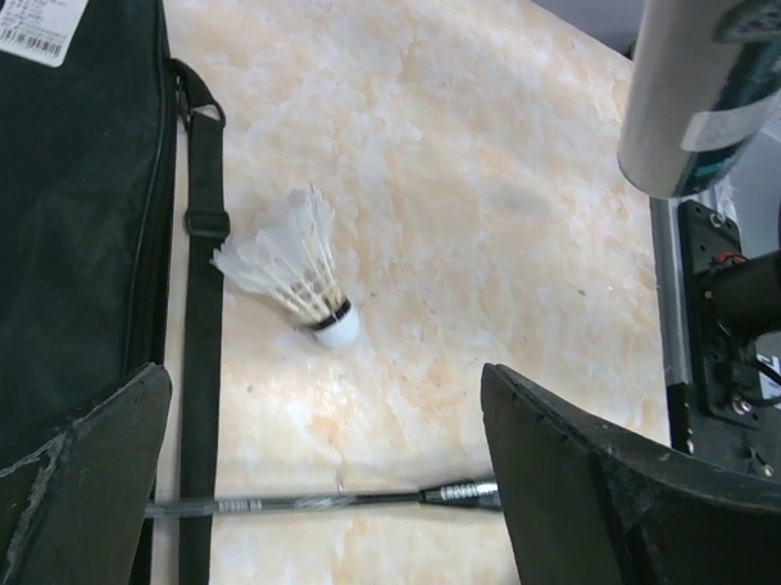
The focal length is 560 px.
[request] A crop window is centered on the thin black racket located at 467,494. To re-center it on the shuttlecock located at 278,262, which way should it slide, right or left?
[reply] left
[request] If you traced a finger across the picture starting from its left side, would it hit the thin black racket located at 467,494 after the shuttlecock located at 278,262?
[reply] yes
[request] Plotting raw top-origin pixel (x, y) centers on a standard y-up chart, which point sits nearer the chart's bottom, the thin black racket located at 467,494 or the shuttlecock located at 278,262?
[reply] the shuttlecock
